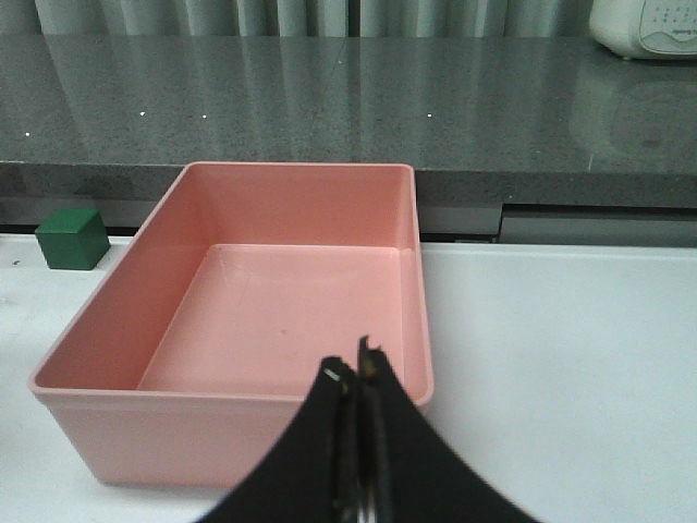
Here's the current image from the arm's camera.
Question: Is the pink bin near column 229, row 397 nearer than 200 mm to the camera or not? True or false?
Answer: false

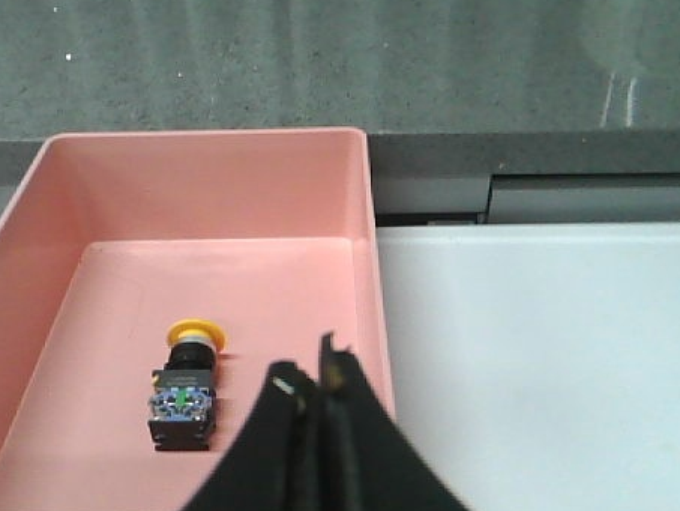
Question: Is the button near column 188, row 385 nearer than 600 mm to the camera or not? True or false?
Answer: true

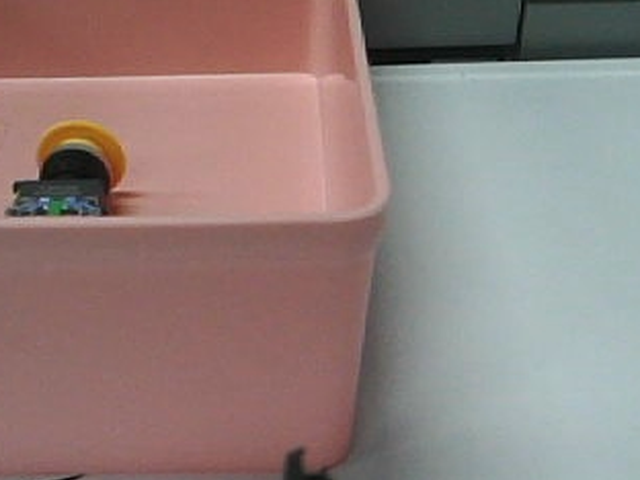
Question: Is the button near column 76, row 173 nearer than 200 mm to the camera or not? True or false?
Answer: false

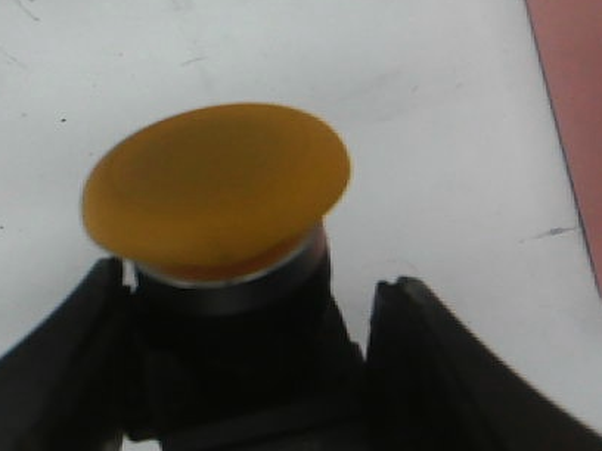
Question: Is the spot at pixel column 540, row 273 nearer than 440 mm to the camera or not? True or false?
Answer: true

